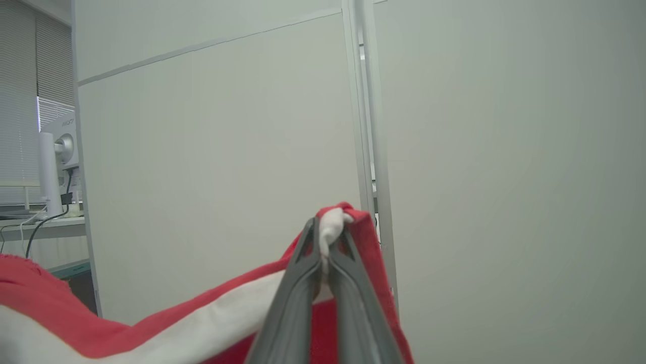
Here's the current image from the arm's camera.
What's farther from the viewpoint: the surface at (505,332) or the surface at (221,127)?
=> the surface at (221,127)
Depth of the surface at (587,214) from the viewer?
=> 20 inches
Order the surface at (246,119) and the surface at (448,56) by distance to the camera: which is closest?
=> the surface at (448,56)
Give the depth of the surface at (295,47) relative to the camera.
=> 28 inches
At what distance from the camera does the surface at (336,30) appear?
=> 26 inches
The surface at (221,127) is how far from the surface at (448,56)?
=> 26 inches
